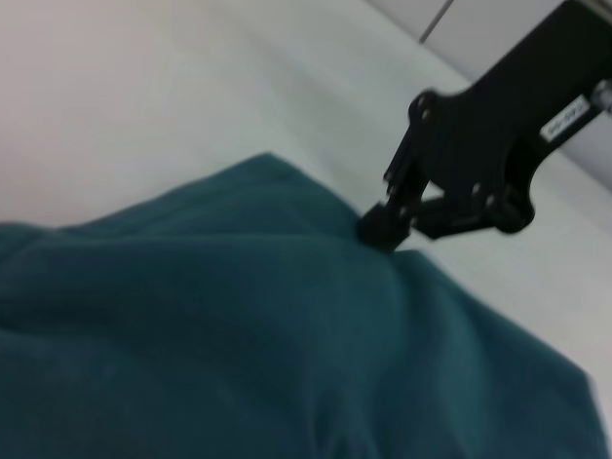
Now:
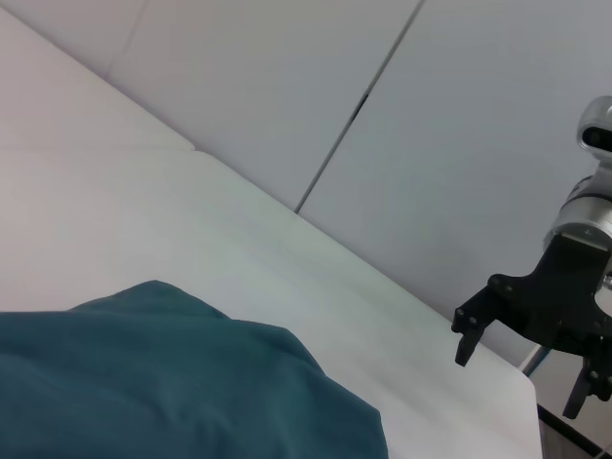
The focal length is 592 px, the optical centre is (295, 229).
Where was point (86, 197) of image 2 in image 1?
[165, 27]
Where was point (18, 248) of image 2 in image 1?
[79, 107]
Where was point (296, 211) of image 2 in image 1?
[422, 41]
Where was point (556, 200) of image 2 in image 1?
out of view
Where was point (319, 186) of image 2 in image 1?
[452, 10]
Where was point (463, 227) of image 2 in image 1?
out of view
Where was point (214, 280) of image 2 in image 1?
[329, 146]
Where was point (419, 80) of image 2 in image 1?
out of view
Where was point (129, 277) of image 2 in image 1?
[224, 146]
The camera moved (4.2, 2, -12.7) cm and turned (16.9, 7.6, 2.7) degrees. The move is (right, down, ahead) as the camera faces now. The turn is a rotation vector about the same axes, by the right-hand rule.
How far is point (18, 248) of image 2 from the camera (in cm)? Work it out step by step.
Same point in image 1: (79, 107)
Lens distortion: small
Corrected for the turn = (79, 107) rotated by (-16.9, -7.6, -2.7) degrees = (-13, 294)
Disparity in y = 294 - 248 = 46 px
Pixels from centre = 294 - 229 = 65 px
Depth = (focal length * move down - pixels from centre * move ahead) / disparity = (592 * 2 - 65 * (-12.7)) / 46 = (1184 - (-825.5)) / 46 = 2009.5 / 46 = 43.7 cm
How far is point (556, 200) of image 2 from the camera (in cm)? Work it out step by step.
Same point in image 1: out of view, so can't triangulate
Depth ≈ 77.2 cm
